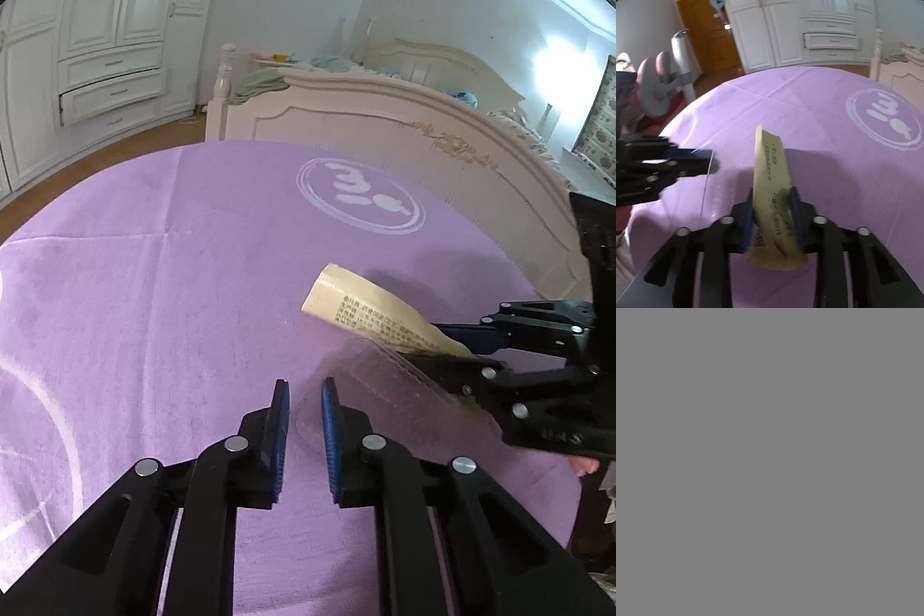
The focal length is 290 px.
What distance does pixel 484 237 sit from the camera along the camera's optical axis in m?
0.324

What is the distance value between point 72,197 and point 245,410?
0.847 ft

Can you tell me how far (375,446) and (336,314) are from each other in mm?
88

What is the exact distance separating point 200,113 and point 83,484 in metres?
2.930

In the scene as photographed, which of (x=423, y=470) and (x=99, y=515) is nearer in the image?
(x=99, y=515)

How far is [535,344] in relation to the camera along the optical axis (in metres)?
0.138

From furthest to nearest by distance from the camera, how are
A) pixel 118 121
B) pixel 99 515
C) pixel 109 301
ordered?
pixel 118 121 → pixel 109 301 → pixel 99 515

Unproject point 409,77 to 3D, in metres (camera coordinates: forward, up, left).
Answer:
(2.061, 2.261, -0.991)

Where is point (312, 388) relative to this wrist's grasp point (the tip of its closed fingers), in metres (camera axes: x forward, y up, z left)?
(0.019, -0.003, -0.004)

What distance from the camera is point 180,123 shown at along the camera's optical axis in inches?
74.45

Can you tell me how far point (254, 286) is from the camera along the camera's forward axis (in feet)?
0.605

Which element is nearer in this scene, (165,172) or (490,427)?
(490,427)

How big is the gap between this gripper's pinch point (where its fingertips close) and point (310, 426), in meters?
0.020

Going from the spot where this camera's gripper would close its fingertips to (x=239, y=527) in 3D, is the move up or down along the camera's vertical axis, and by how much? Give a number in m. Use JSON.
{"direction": "down", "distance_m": 0.054}

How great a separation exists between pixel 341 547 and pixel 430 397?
0.097 meters

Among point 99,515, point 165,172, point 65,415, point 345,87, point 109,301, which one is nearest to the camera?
point 99,515

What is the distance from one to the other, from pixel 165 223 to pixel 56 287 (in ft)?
0.327

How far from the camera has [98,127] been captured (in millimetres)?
1304

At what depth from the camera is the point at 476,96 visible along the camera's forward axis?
1.850 metres

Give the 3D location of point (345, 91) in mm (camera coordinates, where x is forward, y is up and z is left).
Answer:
(801, 749, -133)

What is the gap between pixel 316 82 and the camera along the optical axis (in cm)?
80.9

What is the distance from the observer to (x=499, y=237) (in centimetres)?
92.6

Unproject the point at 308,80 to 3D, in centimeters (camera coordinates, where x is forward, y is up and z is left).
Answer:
(80.8, 81.0, -0.7)

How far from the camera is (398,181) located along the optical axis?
34.7 cm

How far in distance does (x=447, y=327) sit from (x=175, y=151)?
33.0cm

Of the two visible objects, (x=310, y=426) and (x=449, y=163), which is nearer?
(x=310, y=426)

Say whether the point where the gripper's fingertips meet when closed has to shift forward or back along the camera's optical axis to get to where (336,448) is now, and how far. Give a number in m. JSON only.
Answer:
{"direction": "back", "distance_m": 0.055}
